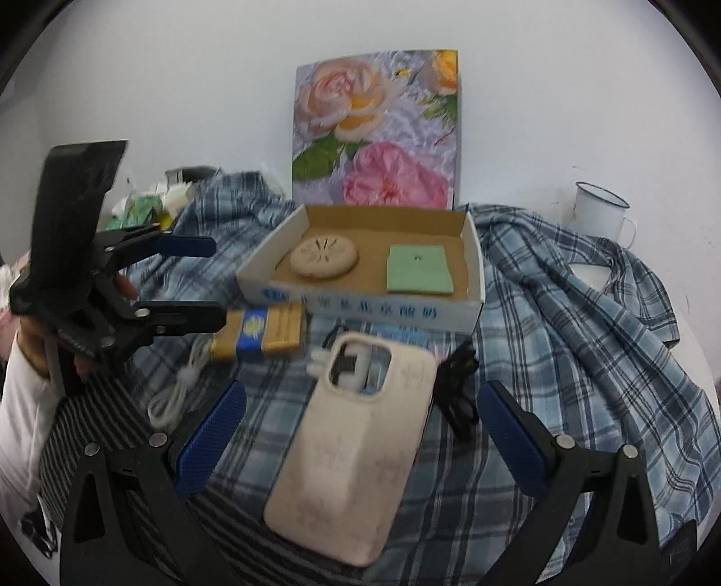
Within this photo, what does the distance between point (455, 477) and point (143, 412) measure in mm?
249

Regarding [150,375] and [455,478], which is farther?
[150,375]

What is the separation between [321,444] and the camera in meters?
0.147

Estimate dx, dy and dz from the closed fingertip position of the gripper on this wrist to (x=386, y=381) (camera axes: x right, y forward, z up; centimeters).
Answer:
(1.5, 4.0, -1.4)

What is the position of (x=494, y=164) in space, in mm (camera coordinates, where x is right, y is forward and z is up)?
(252, 430, 256)

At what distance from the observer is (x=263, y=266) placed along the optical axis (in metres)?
0.313

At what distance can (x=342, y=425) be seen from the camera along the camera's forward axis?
0.153m

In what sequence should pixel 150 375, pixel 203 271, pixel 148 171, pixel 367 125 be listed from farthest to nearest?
pixel 148 171 > pixel 367 125 > pixel 203 271 > pixel 150 375

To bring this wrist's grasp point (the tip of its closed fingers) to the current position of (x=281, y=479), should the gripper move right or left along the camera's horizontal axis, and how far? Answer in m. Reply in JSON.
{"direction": "left", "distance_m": 0.047}

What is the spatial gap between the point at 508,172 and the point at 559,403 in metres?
0.435

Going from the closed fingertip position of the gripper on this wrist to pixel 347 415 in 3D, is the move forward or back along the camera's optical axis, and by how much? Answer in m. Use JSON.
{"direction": "forward", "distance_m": 0.028}

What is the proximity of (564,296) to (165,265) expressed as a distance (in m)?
0.544

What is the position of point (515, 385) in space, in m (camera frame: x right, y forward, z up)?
(0.123, 0.187, -0.067)

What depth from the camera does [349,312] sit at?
25.3 centimetres

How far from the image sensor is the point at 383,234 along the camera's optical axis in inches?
14.94

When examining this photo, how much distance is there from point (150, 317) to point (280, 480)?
0.117 metres

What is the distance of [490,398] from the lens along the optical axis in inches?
3.68

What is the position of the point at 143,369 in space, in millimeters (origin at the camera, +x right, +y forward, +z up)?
(-219, 211, -69)

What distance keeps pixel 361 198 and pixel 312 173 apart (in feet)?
0.352

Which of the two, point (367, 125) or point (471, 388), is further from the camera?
point (367, 125)

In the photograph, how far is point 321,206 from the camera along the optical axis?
15.23 inches

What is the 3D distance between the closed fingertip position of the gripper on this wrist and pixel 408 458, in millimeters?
58

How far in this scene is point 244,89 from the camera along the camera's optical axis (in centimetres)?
45.1

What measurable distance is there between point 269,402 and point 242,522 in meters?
0.098

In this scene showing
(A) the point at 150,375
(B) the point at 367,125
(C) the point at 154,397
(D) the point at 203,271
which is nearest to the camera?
(C) the point at 154,397

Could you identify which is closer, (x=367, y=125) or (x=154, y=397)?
(x=154, y=397)

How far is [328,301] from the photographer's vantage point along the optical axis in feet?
0.819
